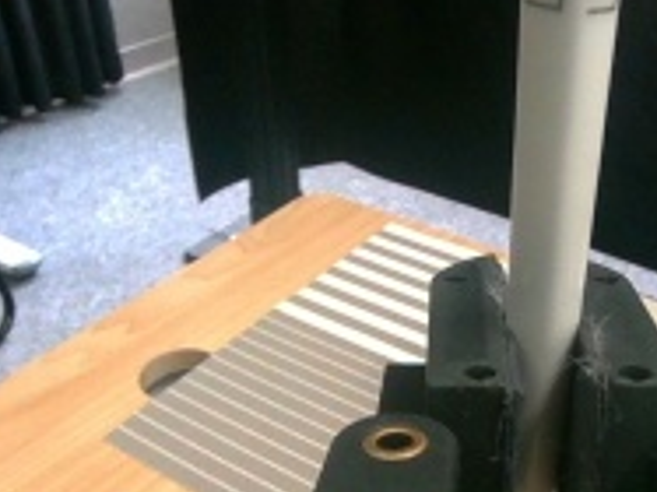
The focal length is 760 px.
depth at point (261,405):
47cm
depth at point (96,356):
51cm
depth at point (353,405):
46cm
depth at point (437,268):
59cm
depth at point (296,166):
167cm
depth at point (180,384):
49cm
